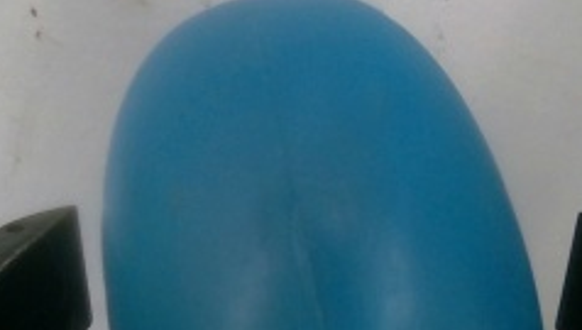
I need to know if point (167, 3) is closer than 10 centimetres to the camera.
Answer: No.
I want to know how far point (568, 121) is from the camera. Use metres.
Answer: 0.221 metres.
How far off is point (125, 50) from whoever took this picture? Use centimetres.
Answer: 20.6 centimetres.
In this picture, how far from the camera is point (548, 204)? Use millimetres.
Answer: 228 millimetres.
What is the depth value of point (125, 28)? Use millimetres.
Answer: 204 millimetres.
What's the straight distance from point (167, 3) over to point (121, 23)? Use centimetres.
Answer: 1.9 centimetres.
